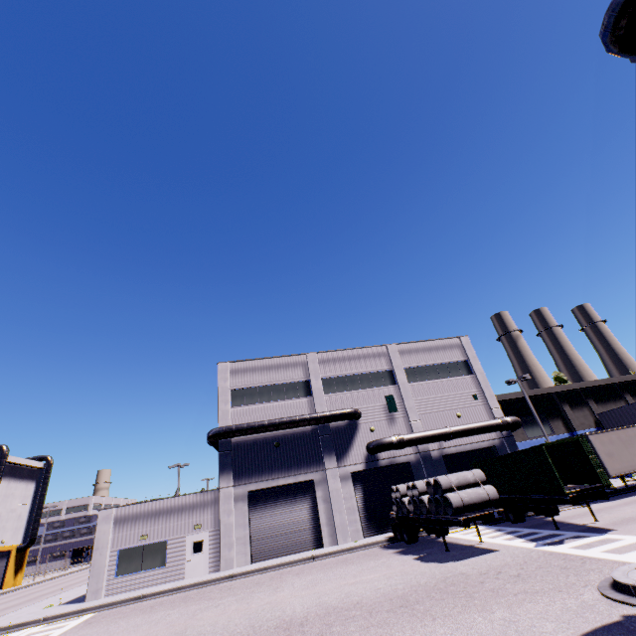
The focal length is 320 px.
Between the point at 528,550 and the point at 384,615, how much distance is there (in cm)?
765

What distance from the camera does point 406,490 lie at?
18.6 meters

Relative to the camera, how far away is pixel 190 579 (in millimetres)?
20203

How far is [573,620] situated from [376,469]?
65.5 ft

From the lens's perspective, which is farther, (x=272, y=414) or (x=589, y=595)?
(x=272, y=414)

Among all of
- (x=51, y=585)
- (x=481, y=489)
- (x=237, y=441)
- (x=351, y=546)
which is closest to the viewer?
(x=481, y=489)

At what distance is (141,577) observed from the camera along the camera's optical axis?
20516 mm

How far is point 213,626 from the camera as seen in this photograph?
11109 mm

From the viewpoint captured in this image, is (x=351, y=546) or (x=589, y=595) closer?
(x=589, y=595)

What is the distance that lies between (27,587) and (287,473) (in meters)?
46.4

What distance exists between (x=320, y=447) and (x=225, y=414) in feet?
27.1

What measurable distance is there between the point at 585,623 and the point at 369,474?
19999 millimetres

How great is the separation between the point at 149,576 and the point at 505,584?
71.2 ft

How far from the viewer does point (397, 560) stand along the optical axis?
50.8 feet

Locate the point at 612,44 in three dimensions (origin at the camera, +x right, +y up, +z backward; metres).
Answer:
(9.24, 8.59, -9.98)

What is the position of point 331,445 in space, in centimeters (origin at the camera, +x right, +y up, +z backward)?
(109, -1037, -2583)

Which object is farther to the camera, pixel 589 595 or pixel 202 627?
pixel 202 627

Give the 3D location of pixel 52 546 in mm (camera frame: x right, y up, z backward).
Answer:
(-65621, -56299, -78500)

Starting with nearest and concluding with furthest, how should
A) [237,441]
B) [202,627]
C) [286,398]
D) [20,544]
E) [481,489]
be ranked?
[202,627]
[481,489]
[237,441]
[286,398]
[20,544]

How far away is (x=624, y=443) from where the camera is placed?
21.8m

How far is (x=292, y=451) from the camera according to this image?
83.5 feet

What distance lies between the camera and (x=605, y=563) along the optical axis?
31.7 feet

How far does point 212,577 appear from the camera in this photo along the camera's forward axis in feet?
62.8
